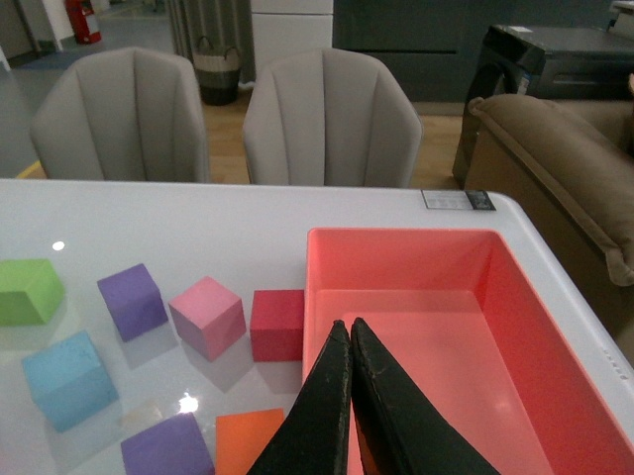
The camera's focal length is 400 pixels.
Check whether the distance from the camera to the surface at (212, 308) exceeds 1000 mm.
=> Nope
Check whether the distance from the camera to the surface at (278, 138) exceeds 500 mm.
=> Yep
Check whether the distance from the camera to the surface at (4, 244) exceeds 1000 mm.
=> Nope
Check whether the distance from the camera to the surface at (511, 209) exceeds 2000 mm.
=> Nope
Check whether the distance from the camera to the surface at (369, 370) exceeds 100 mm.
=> Nope
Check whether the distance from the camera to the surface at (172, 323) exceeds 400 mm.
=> Yep
